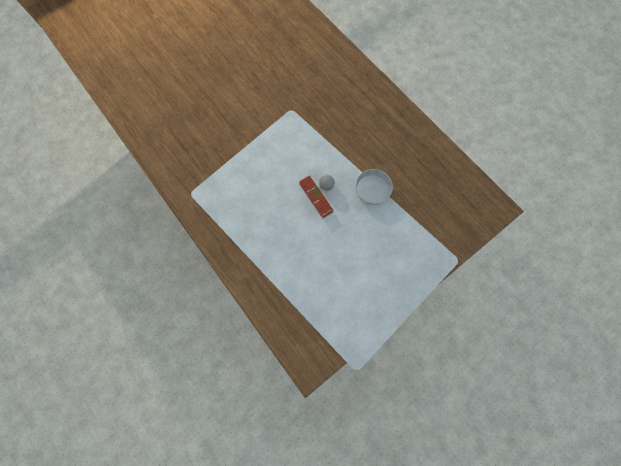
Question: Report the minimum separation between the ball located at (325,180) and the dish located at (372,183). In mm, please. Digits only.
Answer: 57

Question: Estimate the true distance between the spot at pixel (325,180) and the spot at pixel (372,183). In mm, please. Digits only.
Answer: 138

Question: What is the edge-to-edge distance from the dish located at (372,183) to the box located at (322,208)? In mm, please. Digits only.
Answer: 80

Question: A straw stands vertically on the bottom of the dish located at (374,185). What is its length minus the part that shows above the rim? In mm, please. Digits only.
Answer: 24

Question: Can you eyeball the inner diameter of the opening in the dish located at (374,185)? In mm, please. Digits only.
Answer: 98

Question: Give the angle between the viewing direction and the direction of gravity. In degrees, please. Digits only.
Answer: 16

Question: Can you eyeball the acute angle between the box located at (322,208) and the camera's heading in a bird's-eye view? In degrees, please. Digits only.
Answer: 31

